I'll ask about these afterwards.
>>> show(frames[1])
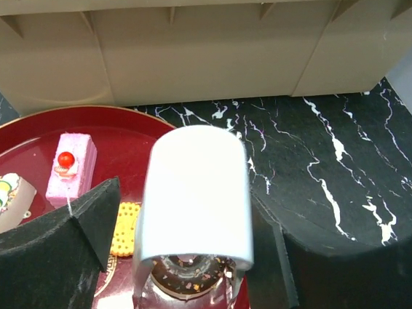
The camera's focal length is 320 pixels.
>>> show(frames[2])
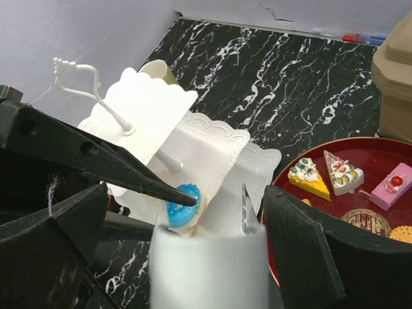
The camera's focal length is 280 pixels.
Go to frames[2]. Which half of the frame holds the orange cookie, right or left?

right

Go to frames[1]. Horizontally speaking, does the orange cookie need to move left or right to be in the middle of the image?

right

